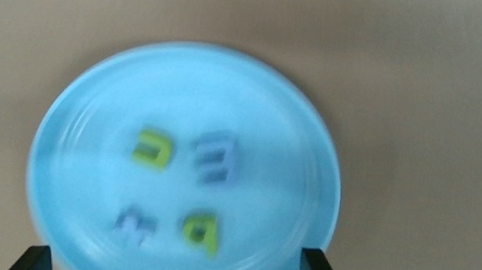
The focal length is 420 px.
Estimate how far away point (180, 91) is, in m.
0.269
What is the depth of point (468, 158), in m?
0.280
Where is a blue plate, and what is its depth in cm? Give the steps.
Location: (182, 170)
Opposite edges: (28, 183), (339, 183)
Apparent span = 339 - 28 = 311 px
True span: about 19.7 cm
Distance from the camera = focal length * true span / apparent span = 420 * 19.7 / 311 = 26.6 cm
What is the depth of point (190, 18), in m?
0.260
